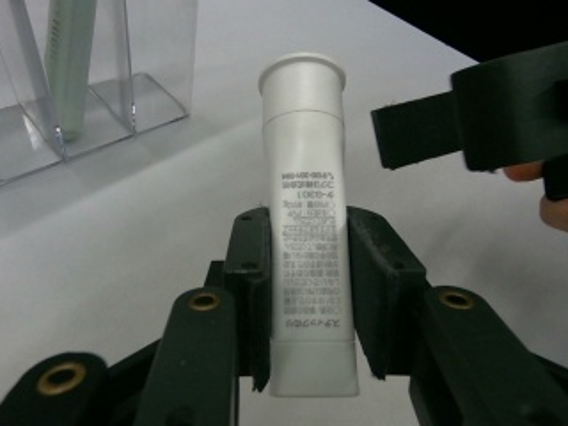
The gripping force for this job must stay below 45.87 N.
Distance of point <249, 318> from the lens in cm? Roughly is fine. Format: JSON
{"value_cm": 7}
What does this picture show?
A dark gripper holds a white tube above a pale surface, with a clear plastic container at the upper left and another dark device at the right.
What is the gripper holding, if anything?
A white tube with a cap
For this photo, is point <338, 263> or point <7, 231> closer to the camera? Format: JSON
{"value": "point <338, 263>"}
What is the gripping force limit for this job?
45.87 N
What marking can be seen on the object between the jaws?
It has small grey Japanese printing that appears upside down.
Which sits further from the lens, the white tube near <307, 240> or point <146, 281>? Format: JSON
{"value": "point <146, 281>"}
